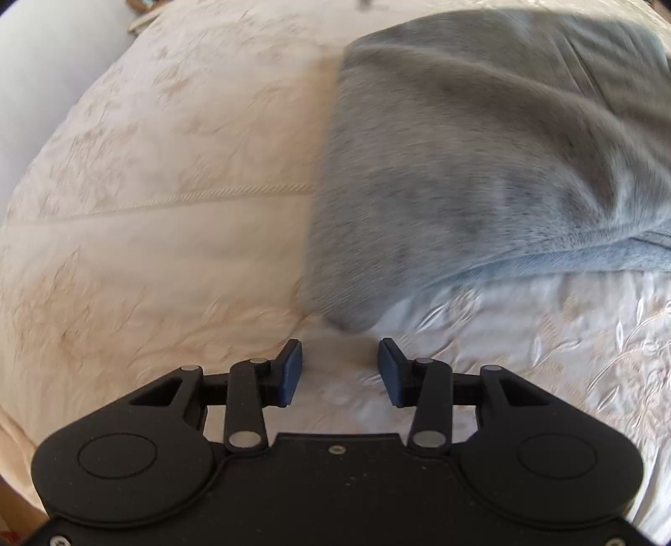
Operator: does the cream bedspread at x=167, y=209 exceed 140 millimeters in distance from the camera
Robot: Yes.
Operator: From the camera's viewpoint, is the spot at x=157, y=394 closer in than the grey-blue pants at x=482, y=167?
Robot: Yes.
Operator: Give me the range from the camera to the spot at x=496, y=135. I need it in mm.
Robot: 144
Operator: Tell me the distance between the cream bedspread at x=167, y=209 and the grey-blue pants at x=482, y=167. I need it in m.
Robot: 0.215
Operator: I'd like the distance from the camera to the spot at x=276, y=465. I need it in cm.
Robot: 5.3
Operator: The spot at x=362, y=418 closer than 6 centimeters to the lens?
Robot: No.
